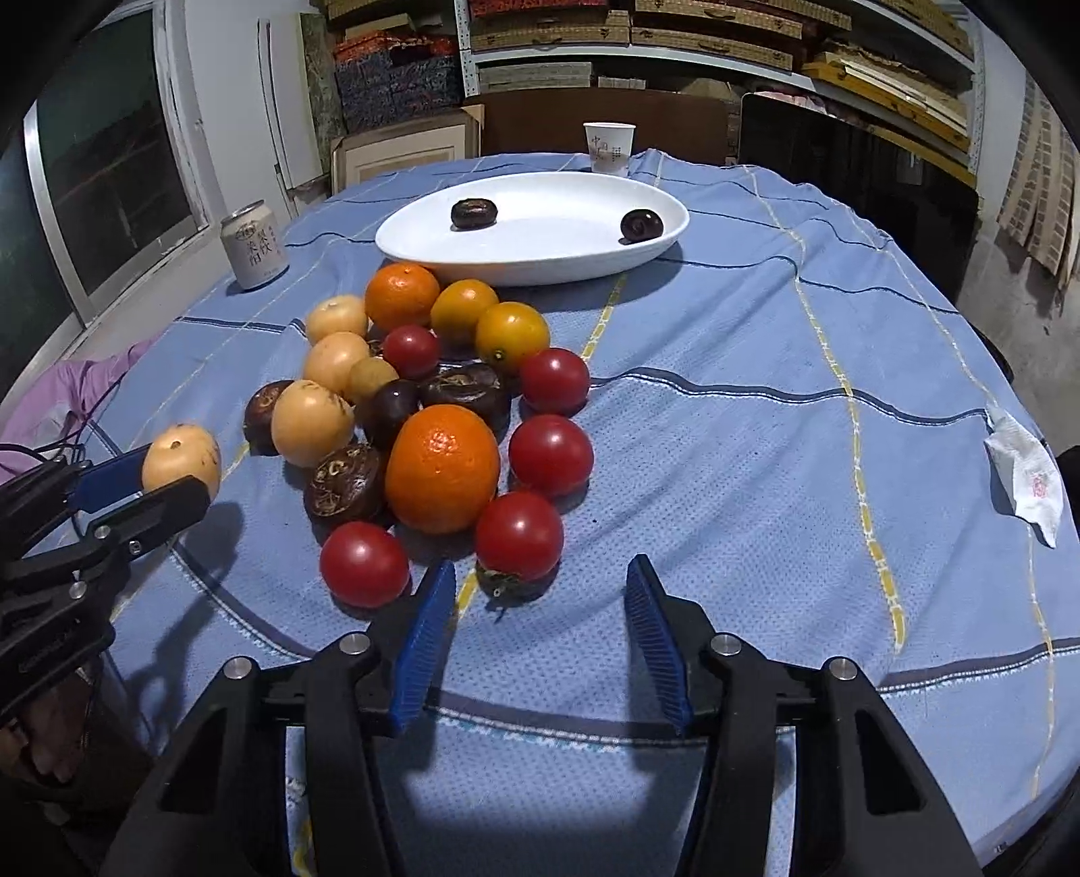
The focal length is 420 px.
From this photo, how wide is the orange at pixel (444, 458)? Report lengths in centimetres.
approximately 3.7 cm
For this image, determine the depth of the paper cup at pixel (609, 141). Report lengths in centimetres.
approximately 44.0 cm
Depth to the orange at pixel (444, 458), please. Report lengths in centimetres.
approximately 12.6 cm
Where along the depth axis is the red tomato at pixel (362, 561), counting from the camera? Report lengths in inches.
approximately 4.7 in
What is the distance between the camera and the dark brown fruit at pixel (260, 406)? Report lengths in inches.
approximately 7.1 in
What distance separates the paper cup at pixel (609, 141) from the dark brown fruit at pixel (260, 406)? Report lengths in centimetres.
approximately 53.9 cm
